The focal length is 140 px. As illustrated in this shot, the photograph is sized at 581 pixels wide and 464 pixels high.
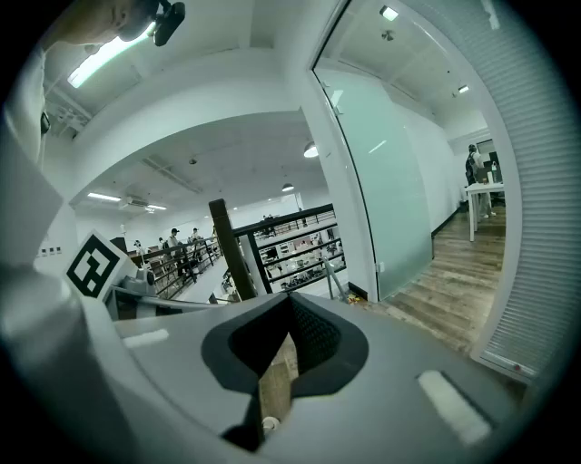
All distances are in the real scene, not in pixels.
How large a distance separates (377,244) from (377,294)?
498 millimetres

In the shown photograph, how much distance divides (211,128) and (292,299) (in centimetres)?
193.1

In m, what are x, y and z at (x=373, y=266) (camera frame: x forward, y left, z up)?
(1.061, -0.720, -0.347)

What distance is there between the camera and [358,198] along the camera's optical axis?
1.03m

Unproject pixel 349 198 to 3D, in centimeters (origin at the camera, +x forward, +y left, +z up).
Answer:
(109.8, -50.3, 24.7)

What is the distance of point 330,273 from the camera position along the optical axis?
666 millimetres

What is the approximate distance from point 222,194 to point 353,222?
4897 mm

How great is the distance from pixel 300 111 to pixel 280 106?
0.27m

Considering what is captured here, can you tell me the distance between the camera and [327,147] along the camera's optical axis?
115.5 cm

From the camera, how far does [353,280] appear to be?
4.439 feet

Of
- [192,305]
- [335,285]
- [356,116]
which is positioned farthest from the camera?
[335,285]

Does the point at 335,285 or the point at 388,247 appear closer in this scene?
the point at 388,247

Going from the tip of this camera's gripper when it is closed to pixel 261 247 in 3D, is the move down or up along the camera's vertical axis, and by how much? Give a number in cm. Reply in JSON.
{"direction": "down", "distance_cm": 15.3}

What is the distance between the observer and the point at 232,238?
121.8 cm

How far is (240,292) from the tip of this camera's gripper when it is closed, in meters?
1.35

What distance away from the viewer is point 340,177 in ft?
3.69

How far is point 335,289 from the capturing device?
4.569 feet

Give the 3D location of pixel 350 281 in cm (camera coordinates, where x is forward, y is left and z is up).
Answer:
(141.6, -67.9, -61.5)

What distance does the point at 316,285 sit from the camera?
1.49 metres

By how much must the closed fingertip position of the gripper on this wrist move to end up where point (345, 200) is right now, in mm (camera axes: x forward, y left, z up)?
(1058, -496, 288)

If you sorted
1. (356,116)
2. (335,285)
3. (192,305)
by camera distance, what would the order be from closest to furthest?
(192,305) → (356,116) → (335,285)

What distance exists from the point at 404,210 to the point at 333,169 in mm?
789

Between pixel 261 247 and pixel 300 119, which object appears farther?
pixel 300 119

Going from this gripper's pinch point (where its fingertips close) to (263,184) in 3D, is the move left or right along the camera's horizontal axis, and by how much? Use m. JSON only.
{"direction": "left", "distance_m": 1.018}

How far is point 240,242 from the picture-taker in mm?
1408

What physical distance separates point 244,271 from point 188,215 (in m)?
5.04
